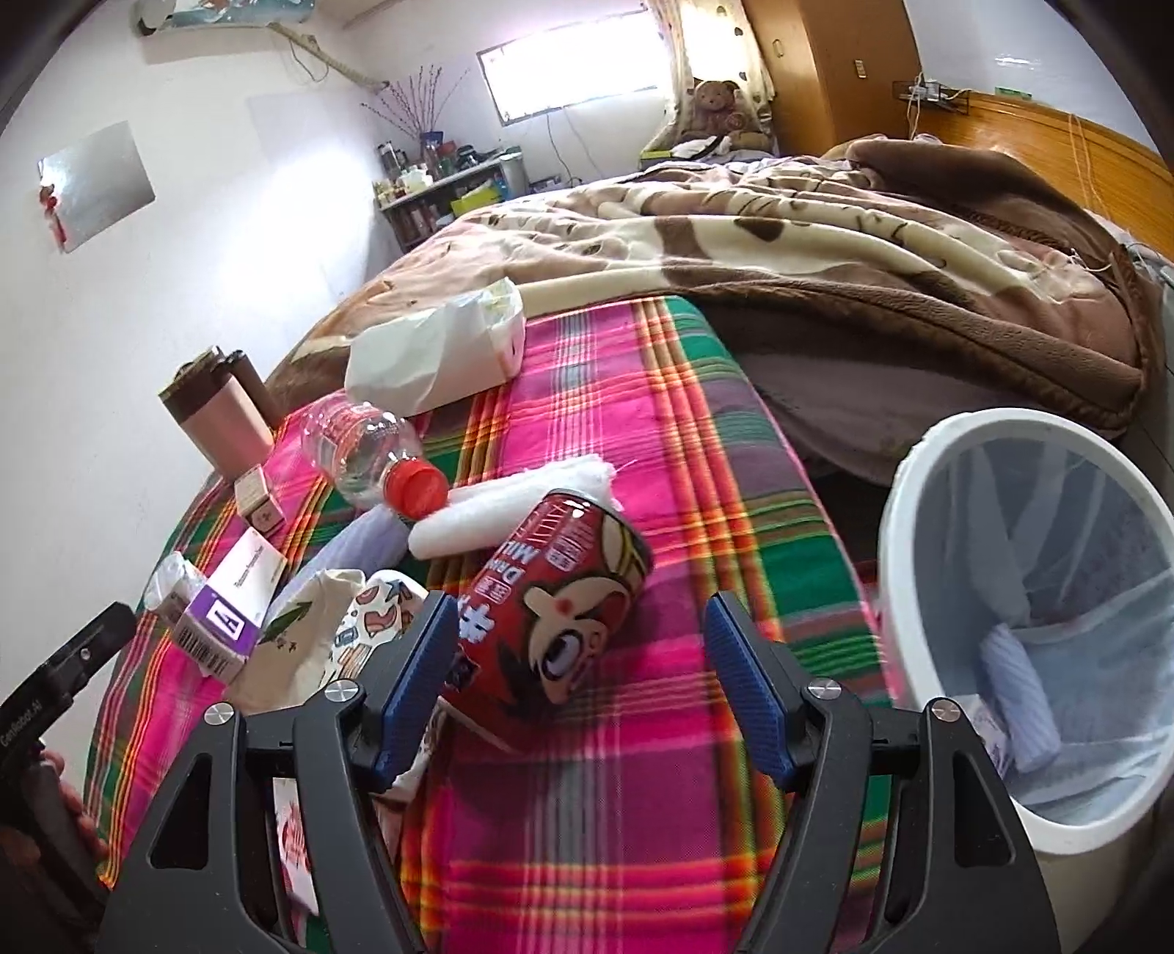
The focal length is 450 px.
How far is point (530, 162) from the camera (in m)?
2.04
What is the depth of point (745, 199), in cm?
61.1
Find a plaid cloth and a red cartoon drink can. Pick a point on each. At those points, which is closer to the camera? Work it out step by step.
Plaid cloth: pixel (633, 833), depth ≈ 11.3 cm
Red cartoon drink can: pixel (556, 591), depth ≈ 13.6 cm
Depths: 11.3 < 13.6
Closer: plaid cloth
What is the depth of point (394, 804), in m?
0.13
